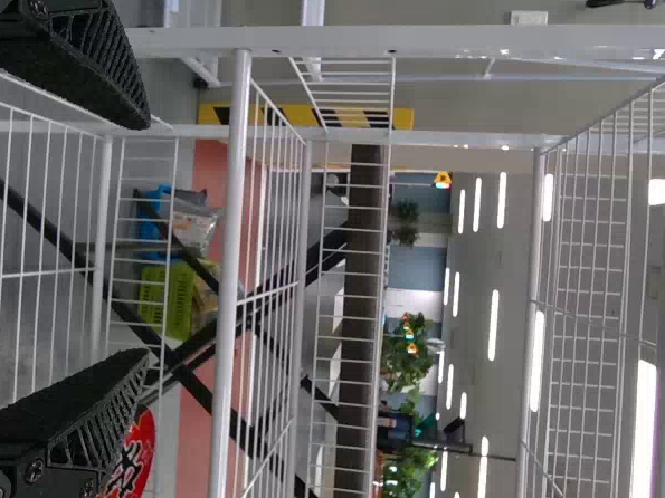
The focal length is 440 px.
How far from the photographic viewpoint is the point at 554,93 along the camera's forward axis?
1.437m

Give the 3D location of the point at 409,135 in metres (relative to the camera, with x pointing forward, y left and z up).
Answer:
(0.520, -0.091, 0.135)

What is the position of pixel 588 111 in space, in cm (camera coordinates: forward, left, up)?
(142.7, -83.7, 45.2)

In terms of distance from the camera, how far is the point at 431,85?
1.497m

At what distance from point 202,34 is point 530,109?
1.412 m

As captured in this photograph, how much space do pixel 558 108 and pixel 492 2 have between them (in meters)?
0.423

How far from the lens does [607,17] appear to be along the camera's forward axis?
1416 mm

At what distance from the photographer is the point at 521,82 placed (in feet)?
4.755

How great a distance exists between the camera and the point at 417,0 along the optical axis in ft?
4.916

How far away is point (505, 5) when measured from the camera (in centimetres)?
145.2

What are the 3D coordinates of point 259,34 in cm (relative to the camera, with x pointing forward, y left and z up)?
(28.9, 4.9, 14.5)

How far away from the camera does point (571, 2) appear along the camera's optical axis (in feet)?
4.684

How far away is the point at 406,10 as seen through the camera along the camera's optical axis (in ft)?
4.939

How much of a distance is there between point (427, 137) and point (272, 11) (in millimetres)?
1344

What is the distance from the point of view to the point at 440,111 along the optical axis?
149.8cm
